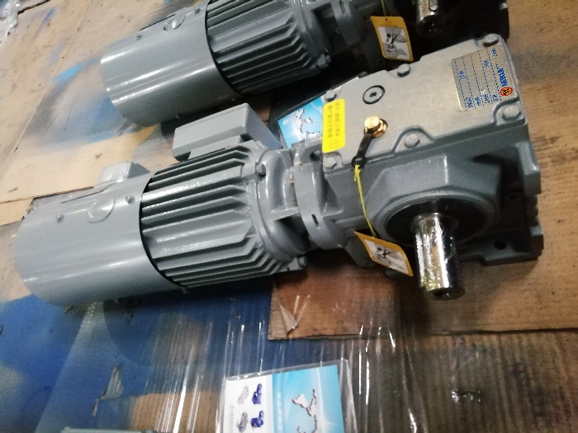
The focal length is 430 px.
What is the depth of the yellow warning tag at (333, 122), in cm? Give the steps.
Opposite edges: (334, 100), (334, 151)
Real span ~ 6.0 cm
Apparent span = 151 - 100 = 51 px
Depth = focal length * real span / apparent span = 430 * 6.0 / 51 = 50.6 cm
